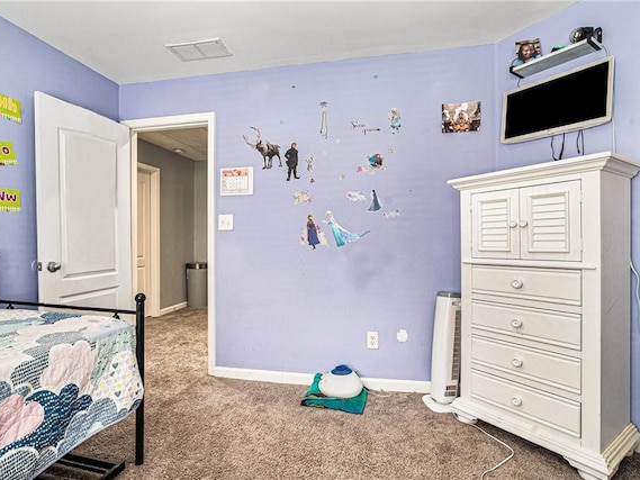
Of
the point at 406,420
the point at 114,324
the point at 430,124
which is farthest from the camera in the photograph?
the point at 430,124

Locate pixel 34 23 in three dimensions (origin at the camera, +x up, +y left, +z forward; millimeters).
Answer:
(1289, 1698, 2098)

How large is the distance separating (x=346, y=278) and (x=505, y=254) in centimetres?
105

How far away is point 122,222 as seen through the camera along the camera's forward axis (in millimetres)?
2729

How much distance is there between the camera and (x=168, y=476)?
61.6 inches

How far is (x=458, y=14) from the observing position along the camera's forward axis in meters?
2.04

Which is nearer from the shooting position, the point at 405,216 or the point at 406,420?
the point at 406,420

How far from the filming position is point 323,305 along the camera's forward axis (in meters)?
2.59

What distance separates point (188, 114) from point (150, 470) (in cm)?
237

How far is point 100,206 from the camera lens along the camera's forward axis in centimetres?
254

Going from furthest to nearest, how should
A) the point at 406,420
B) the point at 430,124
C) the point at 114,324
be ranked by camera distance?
the point at 430,124 → the point at 406,420 → the point at 114,324

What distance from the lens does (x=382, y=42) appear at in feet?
7.62

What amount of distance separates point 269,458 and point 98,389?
2.75 ft

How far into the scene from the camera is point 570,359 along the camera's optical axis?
1621 mm

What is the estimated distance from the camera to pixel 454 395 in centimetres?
223

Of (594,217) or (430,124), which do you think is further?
(430,124)

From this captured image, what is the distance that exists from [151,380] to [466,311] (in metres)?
2.25

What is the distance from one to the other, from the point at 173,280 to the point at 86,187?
9.34ft

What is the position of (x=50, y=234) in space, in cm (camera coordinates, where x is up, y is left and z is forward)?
(3, 167, 218)

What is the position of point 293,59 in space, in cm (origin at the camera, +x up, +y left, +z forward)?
(129, 19, 253)

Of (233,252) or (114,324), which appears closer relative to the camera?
(114,324)

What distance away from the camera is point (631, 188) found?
1749mm

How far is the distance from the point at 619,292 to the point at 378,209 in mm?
1359
